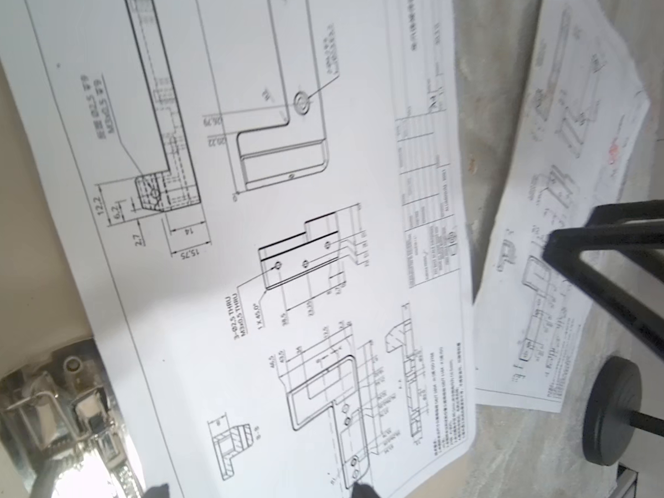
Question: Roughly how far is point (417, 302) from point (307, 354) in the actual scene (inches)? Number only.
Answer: 3.2

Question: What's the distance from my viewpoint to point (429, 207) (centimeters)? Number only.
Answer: 22.3

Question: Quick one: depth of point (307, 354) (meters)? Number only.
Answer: 0.169

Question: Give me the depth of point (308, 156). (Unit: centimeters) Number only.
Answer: 16.4

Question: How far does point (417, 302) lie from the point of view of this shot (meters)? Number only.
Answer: 0.222

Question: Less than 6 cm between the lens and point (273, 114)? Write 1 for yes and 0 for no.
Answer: 0

